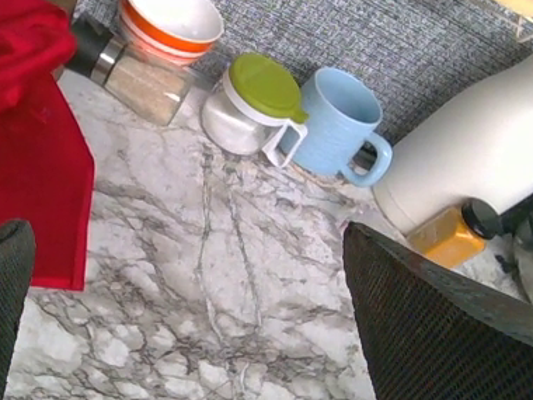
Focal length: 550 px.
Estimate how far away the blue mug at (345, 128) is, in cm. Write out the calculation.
Physical span ≈ 11.9 cm
Opposite edges: (340, 176), (352, 74)
Span in pixels = √((352 - 340)² + (176 - 74)²) = 103 px
Depth = focal length · physical span / span in pixels = 550 · 11.9 / 103 = 63.5 cm
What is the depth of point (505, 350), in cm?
7.2
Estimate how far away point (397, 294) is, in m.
0.110
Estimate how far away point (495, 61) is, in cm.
65.2
